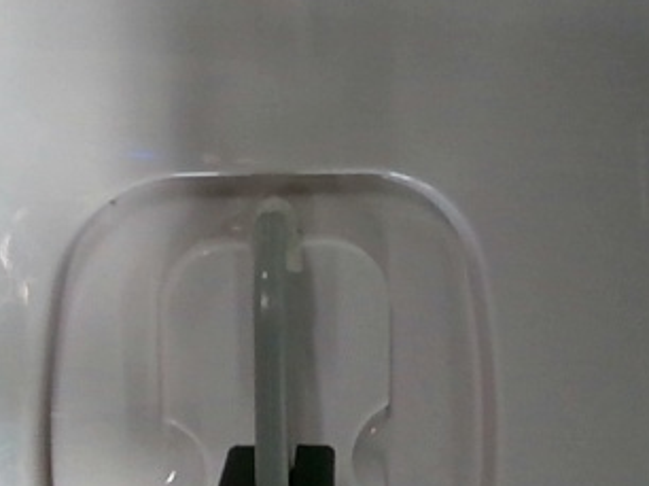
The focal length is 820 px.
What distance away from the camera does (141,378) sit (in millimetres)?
210

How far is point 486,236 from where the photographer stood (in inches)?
8.88

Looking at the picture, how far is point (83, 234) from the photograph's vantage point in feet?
0.68

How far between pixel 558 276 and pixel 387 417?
6.2 centimetres

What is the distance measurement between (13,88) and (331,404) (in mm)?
115

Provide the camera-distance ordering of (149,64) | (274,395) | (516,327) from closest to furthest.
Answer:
1. (274,395)
2. (149,64)
3. (516,327)

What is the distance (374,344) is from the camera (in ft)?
0.73

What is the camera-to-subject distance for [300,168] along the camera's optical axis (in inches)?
8.45

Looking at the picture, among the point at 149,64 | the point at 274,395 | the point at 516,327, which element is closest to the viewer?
the point at 274,395

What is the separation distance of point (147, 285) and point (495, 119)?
0.10 metres

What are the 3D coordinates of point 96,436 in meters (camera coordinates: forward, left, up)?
(0.211, 0.057, -0.048)

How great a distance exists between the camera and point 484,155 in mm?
222

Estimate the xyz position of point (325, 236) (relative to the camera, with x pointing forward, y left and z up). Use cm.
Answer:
(21.8, 0.0, 0.2)

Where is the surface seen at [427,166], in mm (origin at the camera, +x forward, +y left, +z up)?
(220, -28, 21)

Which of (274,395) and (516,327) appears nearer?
(274,395)

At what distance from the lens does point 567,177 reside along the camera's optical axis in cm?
22.6

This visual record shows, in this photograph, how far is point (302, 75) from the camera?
21.0 centimetres

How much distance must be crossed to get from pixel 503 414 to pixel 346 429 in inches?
1.79

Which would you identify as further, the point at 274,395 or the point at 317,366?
the point at 317,366

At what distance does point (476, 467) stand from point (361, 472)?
0.110 feet

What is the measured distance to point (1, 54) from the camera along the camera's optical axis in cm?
19.8

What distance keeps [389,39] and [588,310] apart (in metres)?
0.10

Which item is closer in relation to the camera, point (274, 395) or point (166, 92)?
point (274, 395)
